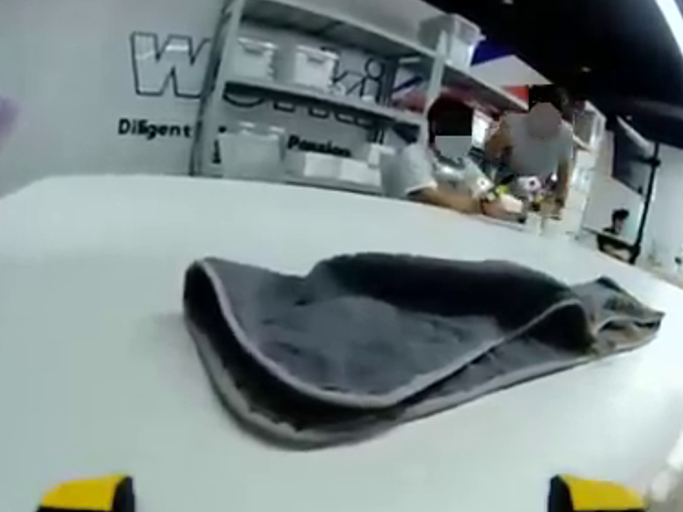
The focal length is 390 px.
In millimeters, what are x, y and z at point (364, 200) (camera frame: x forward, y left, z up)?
(1182, -69, 170)

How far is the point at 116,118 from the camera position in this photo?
2190 millimetres

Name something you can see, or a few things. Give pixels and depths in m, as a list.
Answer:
- white table (55, 323): 0.205 m
- dark grey towel (395, 334): 0.241 m

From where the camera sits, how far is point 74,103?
6.464 feet

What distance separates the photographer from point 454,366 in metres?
0.225

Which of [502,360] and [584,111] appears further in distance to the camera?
[584,111]

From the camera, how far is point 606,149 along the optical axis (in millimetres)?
4734

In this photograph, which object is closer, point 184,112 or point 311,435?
point 311,435

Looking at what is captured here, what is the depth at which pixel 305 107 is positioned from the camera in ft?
9.381

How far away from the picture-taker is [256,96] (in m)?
2.638

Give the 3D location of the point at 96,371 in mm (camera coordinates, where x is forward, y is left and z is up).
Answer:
(172, 135, -58)

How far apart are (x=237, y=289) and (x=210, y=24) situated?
2808 millimetres

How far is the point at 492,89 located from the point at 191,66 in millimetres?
2432

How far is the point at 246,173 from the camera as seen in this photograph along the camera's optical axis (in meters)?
1.632

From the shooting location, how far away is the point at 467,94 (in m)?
3.475

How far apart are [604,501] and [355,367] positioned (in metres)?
0.144

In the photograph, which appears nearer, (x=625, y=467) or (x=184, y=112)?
(x=625, y=467)

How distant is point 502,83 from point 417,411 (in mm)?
4606
